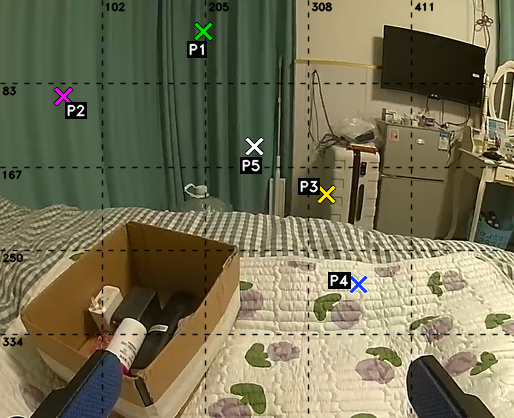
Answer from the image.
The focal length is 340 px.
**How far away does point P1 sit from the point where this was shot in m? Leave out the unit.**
2.15

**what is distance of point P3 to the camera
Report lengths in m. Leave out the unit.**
2.06

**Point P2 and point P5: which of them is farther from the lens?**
point P5

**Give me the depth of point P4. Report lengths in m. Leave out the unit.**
0.49

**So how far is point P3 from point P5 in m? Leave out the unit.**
0.64

